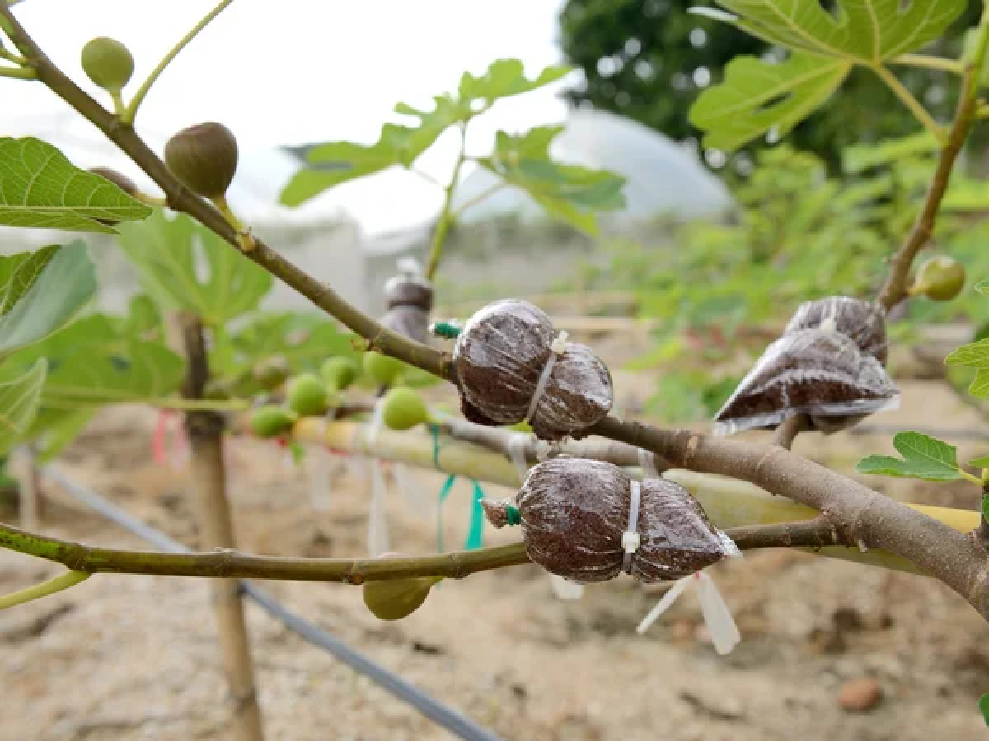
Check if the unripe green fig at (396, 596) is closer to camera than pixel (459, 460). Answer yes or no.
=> Yes
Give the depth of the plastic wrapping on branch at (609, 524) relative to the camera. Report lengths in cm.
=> Around 43.5 cm.
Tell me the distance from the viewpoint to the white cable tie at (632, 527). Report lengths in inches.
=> The white cable tie at (632, 527) sits about 17.2 in away.
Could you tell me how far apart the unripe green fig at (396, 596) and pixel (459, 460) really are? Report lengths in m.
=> approx 0.209 m
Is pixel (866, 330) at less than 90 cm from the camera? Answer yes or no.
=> Yes
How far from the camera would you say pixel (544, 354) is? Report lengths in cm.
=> Roughly 47.9 cm from the viewpoint.
